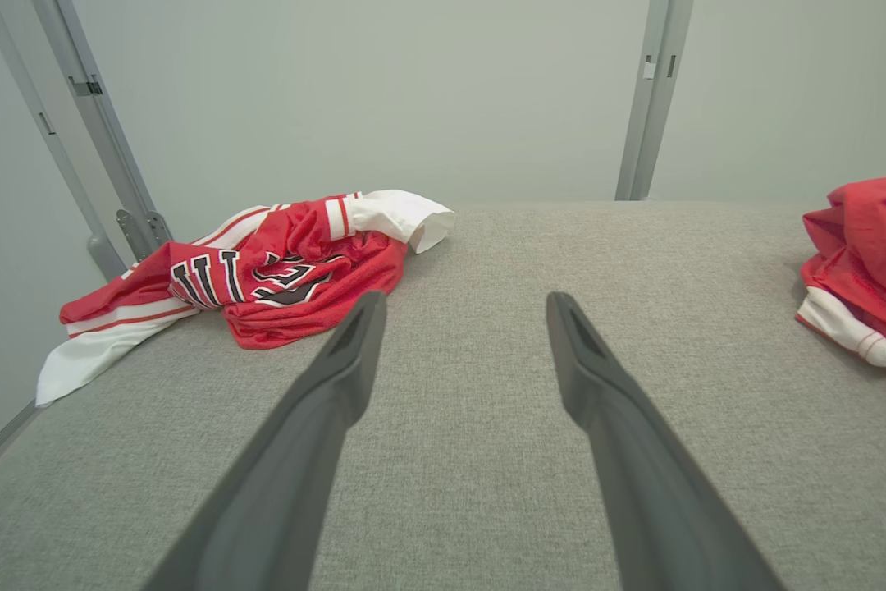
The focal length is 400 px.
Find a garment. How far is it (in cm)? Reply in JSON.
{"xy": [284, 268], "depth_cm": 29.2}
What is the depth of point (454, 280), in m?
0.320
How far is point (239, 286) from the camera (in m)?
0.267
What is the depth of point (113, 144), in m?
0.667
